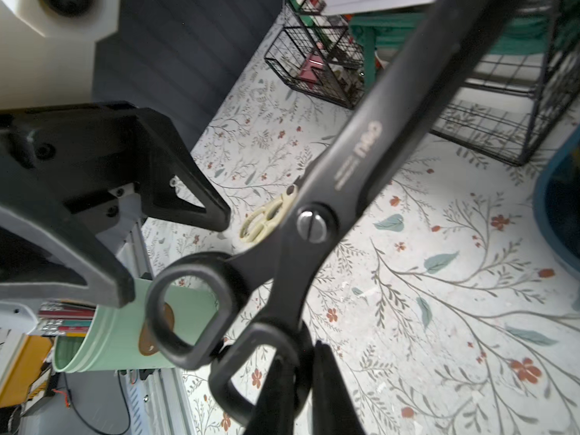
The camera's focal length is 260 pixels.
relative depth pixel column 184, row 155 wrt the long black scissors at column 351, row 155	0.105 m
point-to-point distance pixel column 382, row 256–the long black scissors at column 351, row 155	0.242 m
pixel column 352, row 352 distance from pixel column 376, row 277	0.073 m
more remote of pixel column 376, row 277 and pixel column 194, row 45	Pixel column 194, row 45
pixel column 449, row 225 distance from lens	0.242 m
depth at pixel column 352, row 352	0.261 m
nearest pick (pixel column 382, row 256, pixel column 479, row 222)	Pixel column 479, row 222
